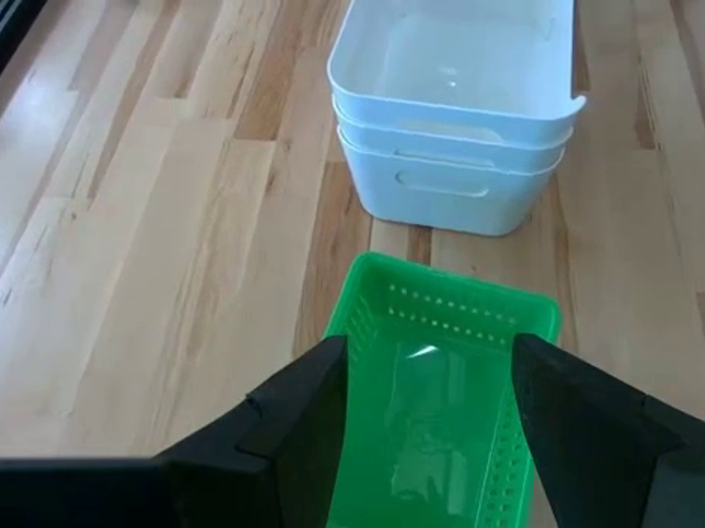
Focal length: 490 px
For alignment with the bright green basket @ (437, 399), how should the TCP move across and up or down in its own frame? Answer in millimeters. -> 17mm to the right, 118mm down.
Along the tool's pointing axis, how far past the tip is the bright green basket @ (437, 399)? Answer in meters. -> About 0.158m.
